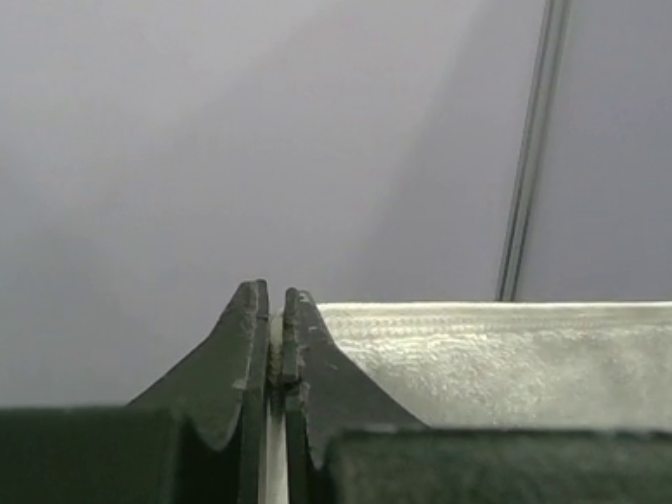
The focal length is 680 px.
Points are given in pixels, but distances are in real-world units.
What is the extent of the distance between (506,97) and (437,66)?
167mm

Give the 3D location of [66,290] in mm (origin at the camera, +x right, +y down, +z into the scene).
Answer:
(-355, 50, 870)

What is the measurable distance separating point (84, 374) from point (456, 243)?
658 millimetres

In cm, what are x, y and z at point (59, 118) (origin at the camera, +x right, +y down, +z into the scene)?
(-33.5, -16.2, 79.0)

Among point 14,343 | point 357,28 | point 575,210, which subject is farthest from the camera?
point 575,210

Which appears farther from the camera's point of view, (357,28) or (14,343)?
(357,28)

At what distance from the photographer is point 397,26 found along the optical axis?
99.8 cm

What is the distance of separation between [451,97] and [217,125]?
1.333 feet

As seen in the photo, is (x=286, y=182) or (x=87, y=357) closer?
(x=87, y=357)

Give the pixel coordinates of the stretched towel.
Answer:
[581, 357]

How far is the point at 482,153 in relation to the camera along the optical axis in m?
1.17

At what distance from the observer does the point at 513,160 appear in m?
1.22

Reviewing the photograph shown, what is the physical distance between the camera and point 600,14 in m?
1.08

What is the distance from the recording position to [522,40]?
113.7 centimetres

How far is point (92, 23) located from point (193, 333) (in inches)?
18.03

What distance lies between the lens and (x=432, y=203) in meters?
1.15

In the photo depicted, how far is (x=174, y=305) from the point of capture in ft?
3.16

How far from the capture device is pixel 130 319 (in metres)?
0.93
